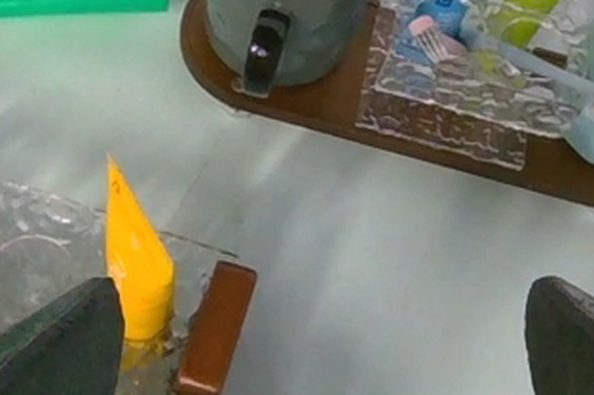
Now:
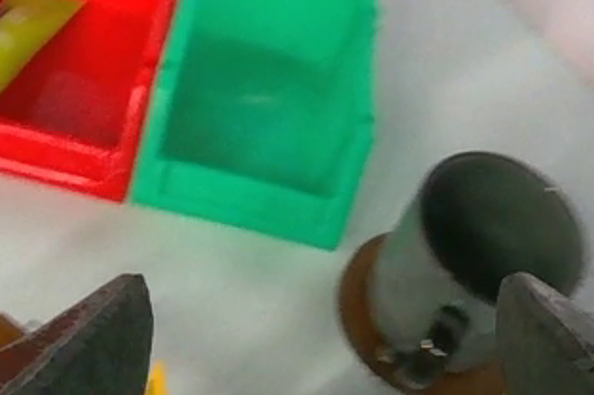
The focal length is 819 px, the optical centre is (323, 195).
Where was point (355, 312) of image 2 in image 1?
[202, 57]
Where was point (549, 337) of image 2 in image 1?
on the gripper
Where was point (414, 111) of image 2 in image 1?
out of view
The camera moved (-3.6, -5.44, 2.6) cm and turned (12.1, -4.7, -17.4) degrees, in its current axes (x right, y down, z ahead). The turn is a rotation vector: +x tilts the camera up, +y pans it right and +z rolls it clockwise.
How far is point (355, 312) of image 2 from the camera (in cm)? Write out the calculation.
Match in image 1: (202, 57)
Lens distortion: small
Without the rotation = (202, 57) rotated by (-12.1, 4.7, 17.4) degrees = (290, 210)
Shift in y = 210 − 312 = -102 px
Pixels from centre = 210 − 195 = 15 px
Depth = (focal length × move down − pixels from centre × move ahead) / shift = (819 × (-5.44) − 15 × 2.6) / (-102) = (-4455.36 − 39) / (-102) = -4494.36 / (-102) = 44.1 cm
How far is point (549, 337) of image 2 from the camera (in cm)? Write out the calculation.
Match in image 1: it moves with the camera, so can't triangulate
Depth by eye ≈ 11.5 cm
